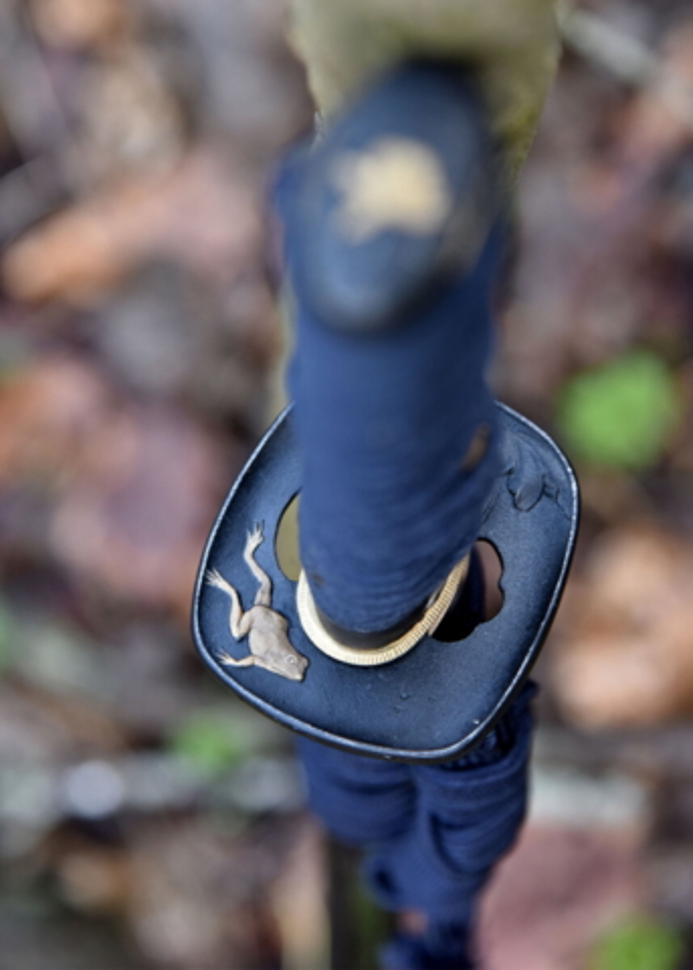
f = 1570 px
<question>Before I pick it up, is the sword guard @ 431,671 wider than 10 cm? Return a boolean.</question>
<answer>false</answer>
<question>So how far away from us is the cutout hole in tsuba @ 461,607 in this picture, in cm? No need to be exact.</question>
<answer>32 cm</answer>
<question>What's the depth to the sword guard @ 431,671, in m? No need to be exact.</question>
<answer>0.31 m</answer>
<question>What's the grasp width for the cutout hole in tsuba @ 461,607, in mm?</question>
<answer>9 mm</answer>
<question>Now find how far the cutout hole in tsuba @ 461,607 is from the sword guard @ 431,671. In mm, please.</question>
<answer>18 mm</answer>
